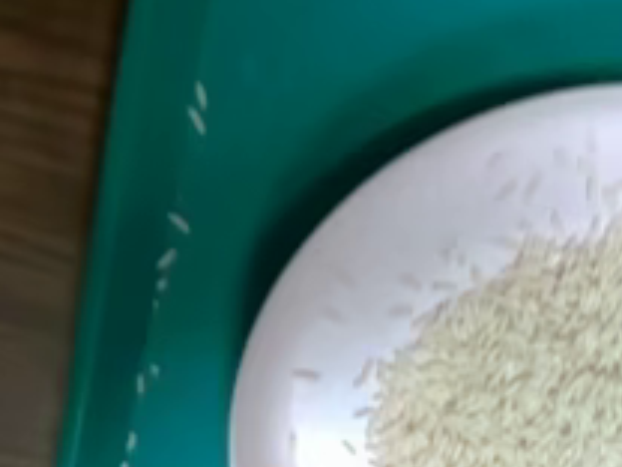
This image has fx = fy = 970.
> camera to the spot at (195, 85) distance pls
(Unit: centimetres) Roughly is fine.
23 centimetres
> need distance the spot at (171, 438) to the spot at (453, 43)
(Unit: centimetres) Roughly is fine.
13 centimetres
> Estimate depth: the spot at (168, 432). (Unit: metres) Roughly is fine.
0.27 metres
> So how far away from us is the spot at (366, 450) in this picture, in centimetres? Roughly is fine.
26 centimetres
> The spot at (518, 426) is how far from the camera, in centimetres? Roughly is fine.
25 centimetres
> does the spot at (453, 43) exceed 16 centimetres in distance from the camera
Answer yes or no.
yes
